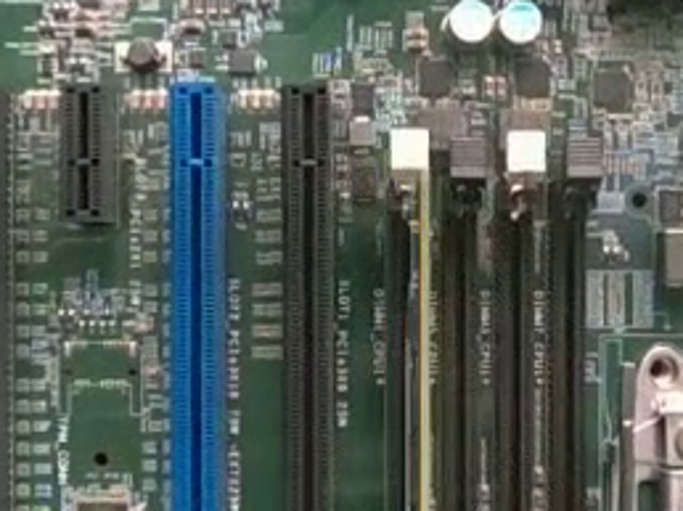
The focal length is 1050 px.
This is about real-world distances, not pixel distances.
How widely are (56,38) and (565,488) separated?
12.9 cm

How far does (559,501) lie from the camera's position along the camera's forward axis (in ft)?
0.636

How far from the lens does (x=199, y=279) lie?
19.3 centimetres

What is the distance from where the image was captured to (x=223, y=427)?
0.194m

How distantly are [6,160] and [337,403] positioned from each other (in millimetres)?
77

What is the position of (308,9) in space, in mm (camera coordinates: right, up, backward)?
(-6, 47, -202)

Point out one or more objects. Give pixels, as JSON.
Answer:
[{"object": "ram", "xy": [422, 432]}]

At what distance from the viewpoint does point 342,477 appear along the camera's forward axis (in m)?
0.198

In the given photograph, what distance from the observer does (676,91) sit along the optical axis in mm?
200

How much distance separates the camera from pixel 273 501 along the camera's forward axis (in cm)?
19.8

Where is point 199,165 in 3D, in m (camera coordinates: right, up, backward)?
(-0.026, 0.016, -0.190)

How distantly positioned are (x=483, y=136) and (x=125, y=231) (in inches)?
2.78

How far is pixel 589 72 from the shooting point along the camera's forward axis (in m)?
0.200

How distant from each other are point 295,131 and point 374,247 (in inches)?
1.06

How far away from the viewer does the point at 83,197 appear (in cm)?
19.4
